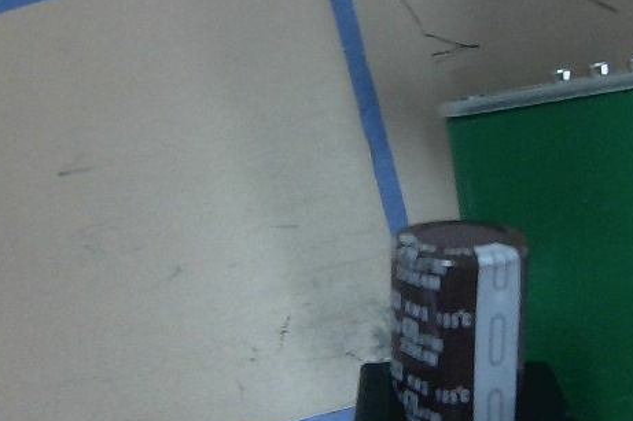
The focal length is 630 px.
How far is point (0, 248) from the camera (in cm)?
31.9
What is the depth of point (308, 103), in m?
0.303
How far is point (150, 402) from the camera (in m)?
0.328
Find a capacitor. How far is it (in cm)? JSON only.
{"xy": [457, 270], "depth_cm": 13.0}
